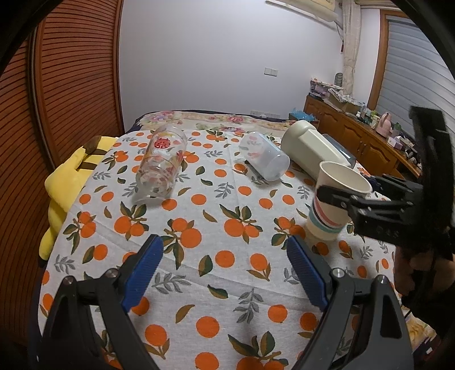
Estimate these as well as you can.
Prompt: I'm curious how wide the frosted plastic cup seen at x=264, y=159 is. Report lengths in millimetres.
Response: 54

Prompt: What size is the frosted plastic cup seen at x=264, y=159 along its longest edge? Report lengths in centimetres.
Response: 9.5

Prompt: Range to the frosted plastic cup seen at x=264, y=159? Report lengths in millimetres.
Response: 270

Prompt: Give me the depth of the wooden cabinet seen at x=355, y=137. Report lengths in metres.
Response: 1.286

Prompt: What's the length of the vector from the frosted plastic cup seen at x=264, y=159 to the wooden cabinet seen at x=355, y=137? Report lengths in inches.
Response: 64.2

